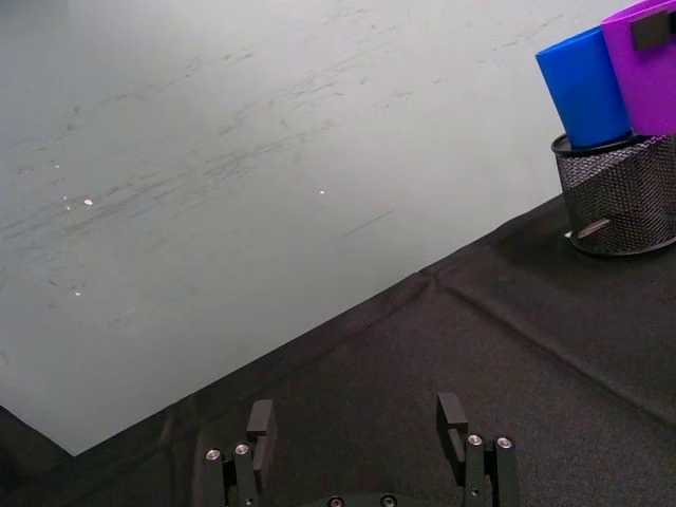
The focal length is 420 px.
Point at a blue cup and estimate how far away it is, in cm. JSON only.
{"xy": [576, 68], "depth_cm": 30.0}
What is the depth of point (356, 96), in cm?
67.1
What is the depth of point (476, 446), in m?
0.141
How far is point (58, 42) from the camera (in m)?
0.522
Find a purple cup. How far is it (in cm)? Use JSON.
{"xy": [646, 73], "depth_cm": 26.4}
